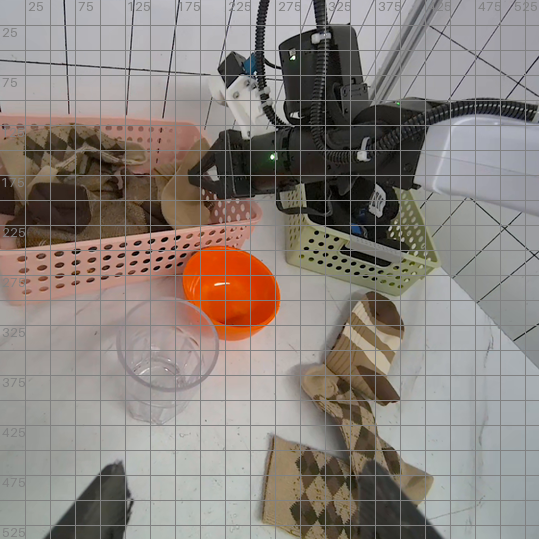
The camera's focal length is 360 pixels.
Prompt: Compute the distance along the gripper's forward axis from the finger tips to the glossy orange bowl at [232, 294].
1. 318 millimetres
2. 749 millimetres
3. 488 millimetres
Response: 1

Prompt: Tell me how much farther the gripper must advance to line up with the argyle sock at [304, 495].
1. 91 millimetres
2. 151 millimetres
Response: 2

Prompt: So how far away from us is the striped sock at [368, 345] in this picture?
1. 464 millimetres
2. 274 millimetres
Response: 1

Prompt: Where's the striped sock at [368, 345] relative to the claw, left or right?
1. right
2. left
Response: 1

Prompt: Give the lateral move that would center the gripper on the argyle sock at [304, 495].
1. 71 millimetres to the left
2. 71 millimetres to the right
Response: 2

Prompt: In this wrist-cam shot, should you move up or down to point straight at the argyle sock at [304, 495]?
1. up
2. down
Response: 2

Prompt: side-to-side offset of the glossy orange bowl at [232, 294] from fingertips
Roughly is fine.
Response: 5 millimetres to the right

